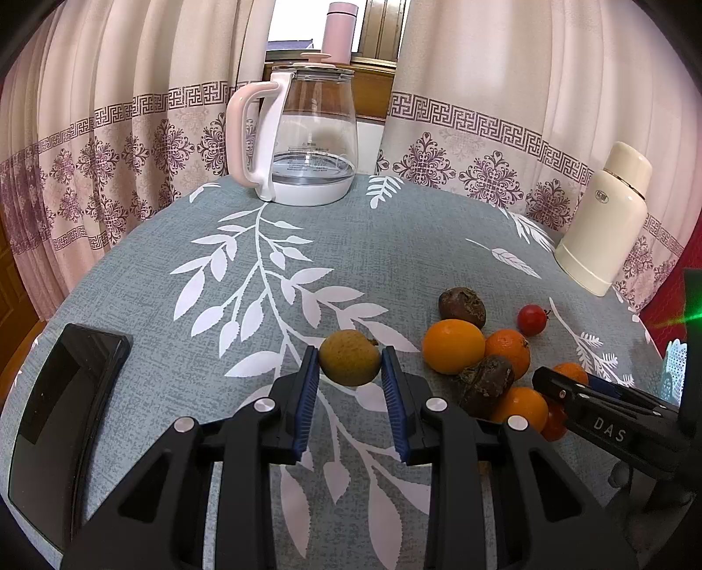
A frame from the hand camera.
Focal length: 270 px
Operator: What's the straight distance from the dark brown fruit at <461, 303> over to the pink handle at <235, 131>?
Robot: 280 mm
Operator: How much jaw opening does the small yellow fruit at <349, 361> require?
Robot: 28 mm
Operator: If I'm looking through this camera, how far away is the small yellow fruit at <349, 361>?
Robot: 113 mm
